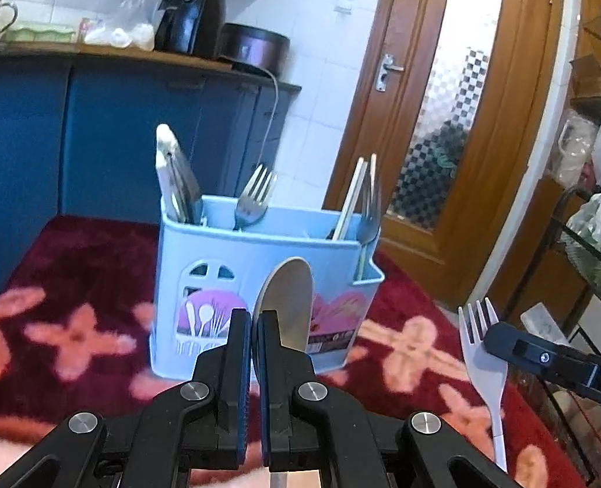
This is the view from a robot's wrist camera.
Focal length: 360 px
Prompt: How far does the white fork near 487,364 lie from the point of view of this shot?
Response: 17.4 cm

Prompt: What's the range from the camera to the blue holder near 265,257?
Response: 24.7 cm

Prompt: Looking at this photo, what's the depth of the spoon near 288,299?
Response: 13.6 cm

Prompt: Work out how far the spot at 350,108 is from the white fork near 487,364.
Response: 156.1 cm

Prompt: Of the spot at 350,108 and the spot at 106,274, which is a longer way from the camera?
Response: the spot at 350,108

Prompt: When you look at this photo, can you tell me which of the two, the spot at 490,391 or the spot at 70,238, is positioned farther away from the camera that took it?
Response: the spot at 70,238

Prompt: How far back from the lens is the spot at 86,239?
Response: 41.3 cm

